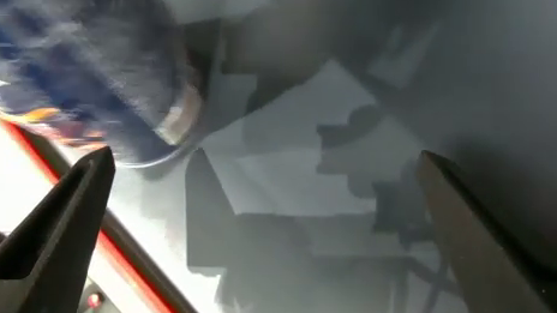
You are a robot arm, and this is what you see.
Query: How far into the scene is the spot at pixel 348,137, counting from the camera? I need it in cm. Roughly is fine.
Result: 21 cm
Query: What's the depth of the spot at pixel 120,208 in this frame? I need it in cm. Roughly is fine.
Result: 19 cm
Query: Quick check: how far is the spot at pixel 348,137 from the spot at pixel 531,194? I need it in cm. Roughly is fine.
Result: 9 cm
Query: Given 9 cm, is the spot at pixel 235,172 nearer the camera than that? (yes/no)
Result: no
